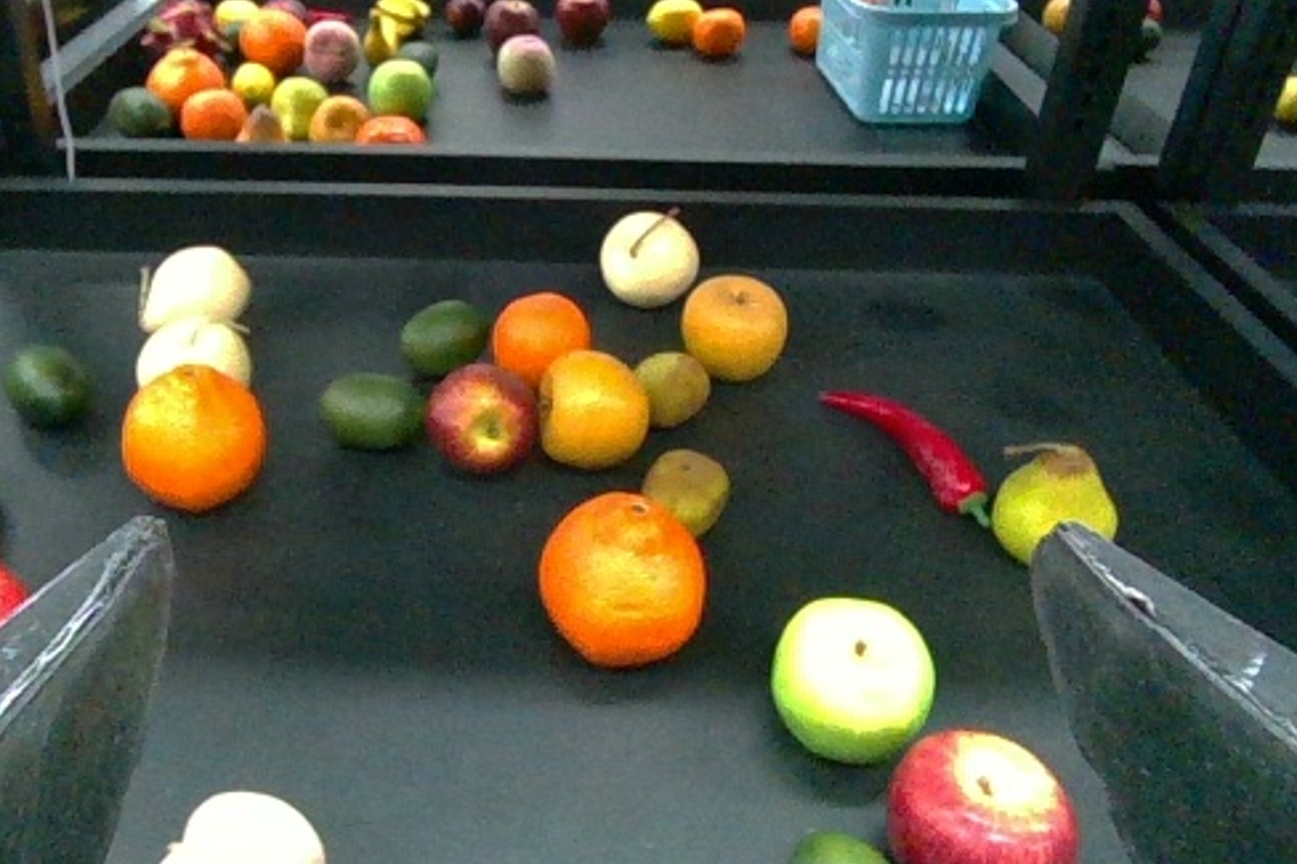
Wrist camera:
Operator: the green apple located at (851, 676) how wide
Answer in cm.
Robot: ~8.2 centimeters
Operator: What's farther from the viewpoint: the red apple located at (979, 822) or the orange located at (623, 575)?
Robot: The orange
